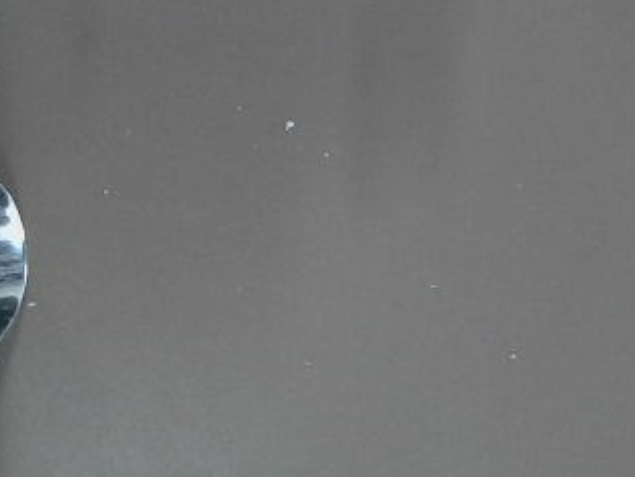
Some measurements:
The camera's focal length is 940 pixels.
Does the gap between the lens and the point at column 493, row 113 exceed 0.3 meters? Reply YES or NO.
YES.
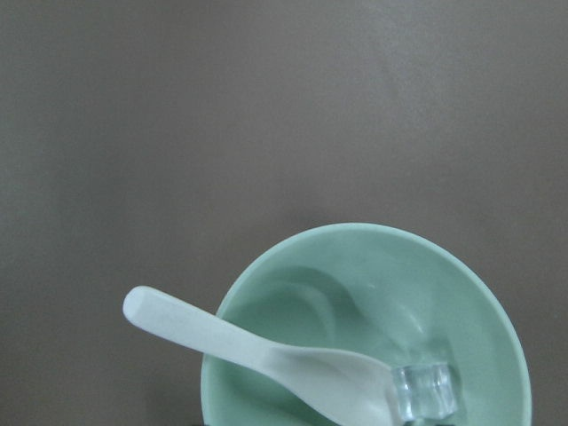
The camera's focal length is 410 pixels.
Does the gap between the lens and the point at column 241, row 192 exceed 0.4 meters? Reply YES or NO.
NO.
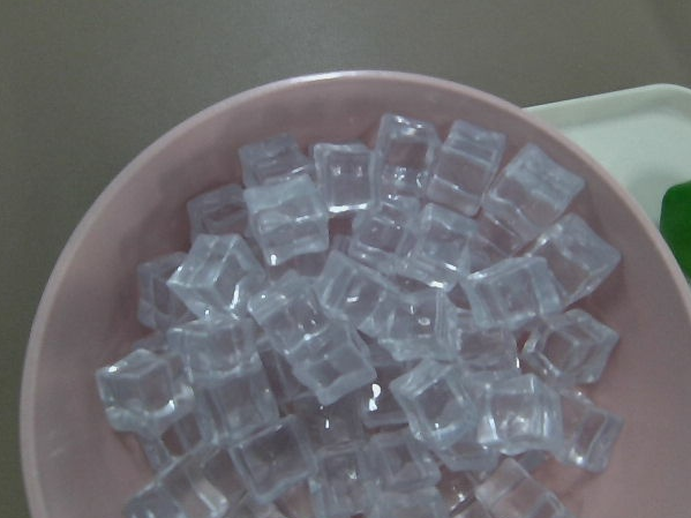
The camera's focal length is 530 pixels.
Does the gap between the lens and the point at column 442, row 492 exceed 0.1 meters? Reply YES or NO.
YES.
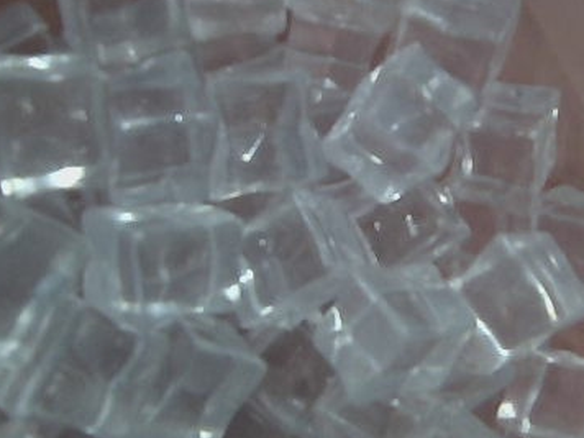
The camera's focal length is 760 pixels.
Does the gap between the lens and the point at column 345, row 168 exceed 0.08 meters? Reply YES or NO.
YES.
